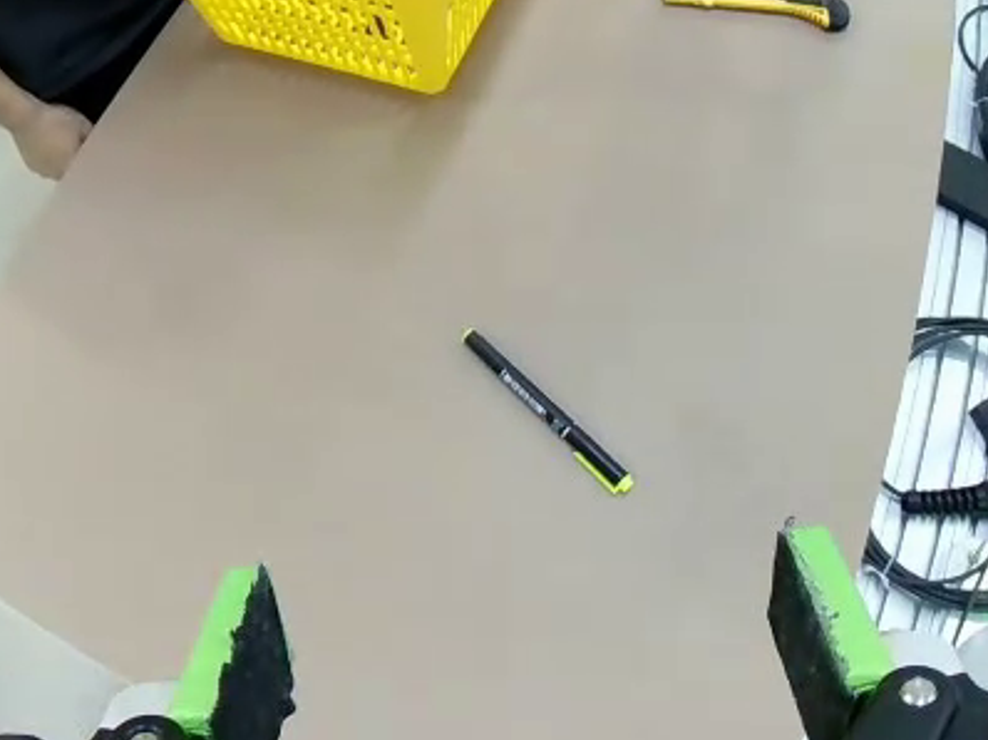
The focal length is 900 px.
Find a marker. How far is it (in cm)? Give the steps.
Position in the image: (611, 475)
Opposite edges: (464, 336), (628, 491)
Size in pixels = √((628 - 464)² + (491 - 336)²) = 226 px
True size ≈ 13.3 cm
Depth = focal length · true size / size in pixels = 900 · 13.3 / 226 = 53.0 cm
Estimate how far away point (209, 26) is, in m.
0.619
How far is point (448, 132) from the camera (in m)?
0.608
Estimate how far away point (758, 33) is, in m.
0.628
